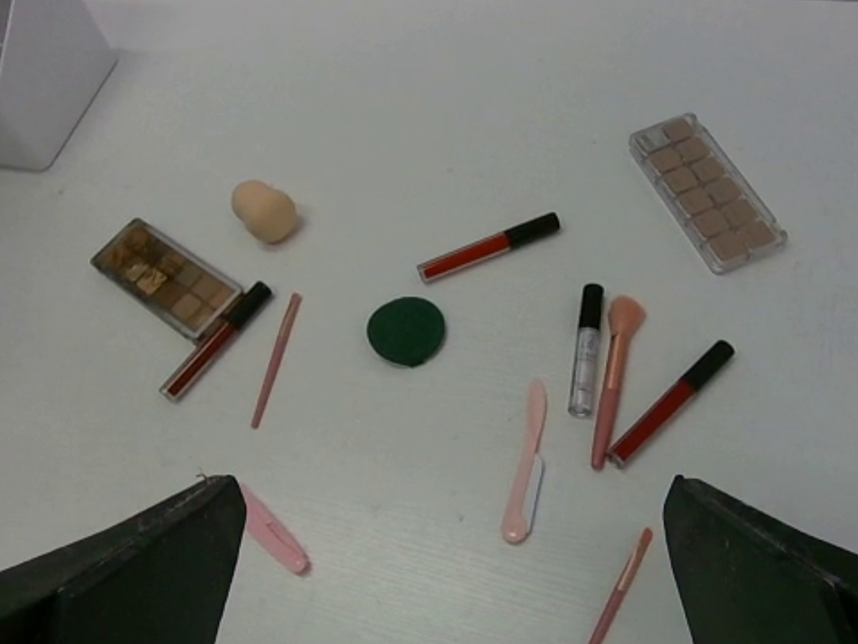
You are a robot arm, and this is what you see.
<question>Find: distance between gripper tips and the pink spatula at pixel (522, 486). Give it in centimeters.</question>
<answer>28 cm.</answer>
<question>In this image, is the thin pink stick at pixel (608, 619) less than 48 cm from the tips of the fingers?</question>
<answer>Yep.</answer>
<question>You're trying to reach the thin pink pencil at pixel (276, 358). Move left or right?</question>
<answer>Left.</answer>
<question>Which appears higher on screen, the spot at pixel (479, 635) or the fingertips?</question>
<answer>The fingertips.</answer>
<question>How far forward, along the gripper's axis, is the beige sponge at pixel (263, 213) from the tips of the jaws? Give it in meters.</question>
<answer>0.34 m.</answer>
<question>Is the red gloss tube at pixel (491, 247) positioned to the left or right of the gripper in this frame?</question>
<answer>Right.</answer>
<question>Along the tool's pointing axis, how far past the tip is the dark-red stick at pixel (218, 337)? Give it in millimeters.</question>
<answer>267 mm.</answer>
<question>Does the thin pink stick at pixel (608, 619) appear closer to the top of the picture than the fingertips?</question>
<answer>Nope.</answer>
